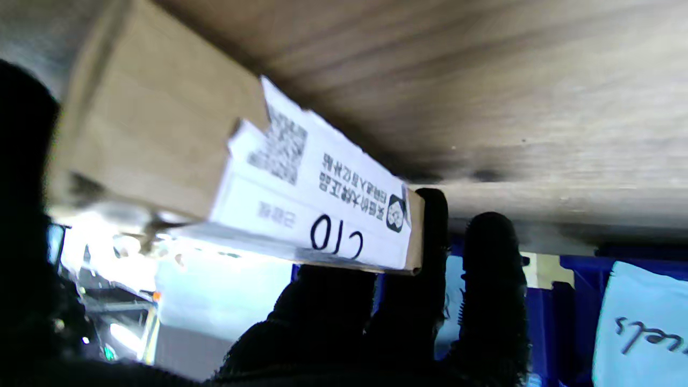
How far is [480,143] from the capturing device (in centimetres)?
8.1

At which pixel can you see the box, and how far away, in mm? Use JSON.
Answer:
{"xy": [155, 139], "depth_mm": 43}

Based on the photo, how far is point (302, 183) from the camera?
63mm

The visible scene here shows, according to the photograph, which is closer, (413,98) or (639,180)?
(413,98)

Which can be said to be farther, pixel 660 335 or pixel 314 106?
pixel 660 335

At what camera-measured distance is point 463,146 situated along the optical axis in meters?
0.084

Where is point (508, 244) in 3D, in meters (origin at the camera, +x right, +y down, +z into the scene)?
(0.066, 0.017, 0.108)

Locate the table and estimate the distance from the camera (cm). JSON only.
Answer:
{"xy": [484, 91], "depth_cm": 5.7}

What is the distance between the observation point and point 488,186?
4.58 inches

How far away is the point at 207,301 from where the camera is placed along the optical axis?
84.2 centimetres

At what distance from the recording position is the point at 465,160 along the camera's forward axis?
0.314 feet

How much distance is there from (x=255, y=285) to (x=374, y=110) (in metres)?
0.778

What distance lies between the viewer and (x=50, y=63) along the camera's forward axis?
6.9 cm

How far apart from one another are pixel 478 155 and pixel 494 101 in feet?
0.103

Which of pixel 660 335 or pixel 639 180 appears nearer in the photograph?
pixel 639 180

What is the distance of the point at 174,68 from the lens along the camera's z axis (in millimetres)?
45

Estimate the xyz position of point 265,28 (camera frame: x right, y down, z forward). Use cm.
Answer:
(-1.1, -2.9, 4.9)

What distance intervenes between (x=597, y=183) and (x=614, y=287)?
0.163m

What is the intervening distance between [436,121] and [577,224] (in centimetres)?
15.1
